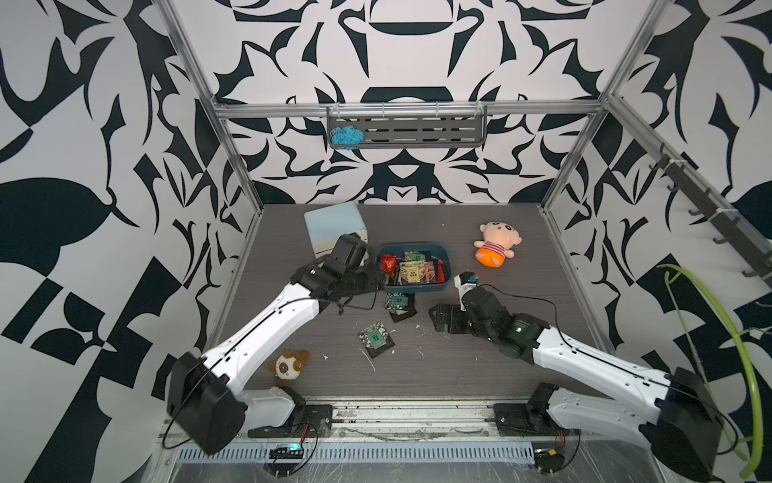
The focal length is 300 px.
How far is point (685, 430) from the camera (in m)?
0.396
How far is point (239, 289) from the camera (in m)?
0.998
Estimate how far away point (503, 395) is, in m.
0.795
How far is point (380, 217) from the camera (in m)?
1.242
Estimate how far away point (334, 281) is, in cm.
55.8
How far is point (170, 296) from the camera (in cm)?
78.7
